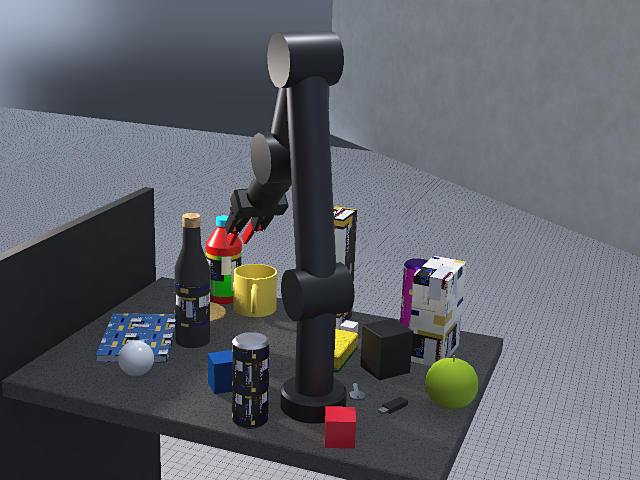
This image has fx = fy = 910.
> Estimate, in the real 3D scene, the distance from the plug located at (393,405) to the block located at (340,427).
(a) 0.03 meters (b) 0.02 meters (c) 0.14 meters (d) 0.07 meters
c
> the depth at the plug located at (393,405)?
(a) 1.39 meters (b) 2.55 meters
a
> How much greater is the camera distance to the book located at (138,329) than to the block located at (340,427)?
(a) 0.63 meters (b) 0.09 meters (c) 0.18 meters (d) 0.33 meters
d
